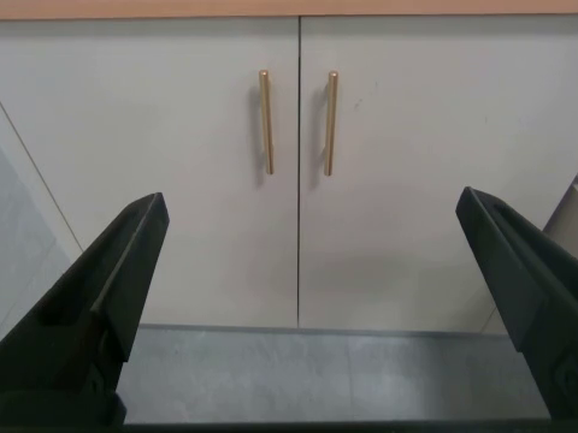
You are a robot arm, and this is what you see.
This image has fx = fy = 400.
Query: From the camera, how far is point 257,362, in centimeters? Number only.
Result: 89.9
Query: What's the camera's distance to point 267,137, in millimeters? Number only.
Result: 483
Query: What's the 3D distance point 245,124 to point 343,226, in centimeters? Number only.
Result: 23.1
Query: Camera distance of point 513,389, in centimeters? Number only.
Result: 83.8
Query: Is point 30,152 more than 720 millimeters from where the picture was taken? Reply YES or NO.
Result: NO
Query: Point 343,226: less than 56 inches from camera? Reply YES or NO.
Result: YES
